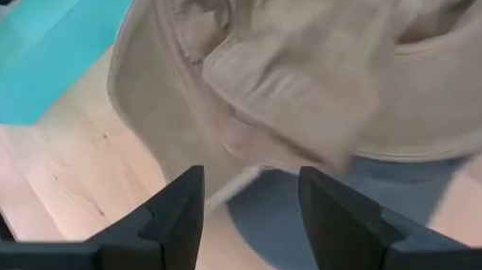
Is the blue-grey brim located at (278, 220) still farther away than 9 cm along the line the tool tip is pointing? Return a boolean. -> false
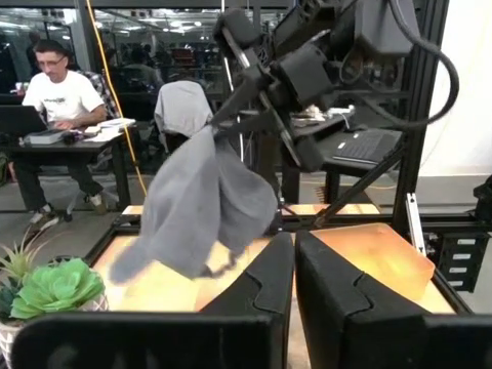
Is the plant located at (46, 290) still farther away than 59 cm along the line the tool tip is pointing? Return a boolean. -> false
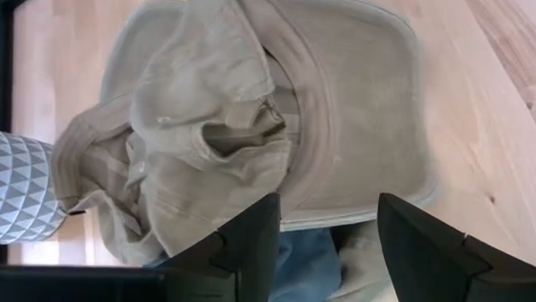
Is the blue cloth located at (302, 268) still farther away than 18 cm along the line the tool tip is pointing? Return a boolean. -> false
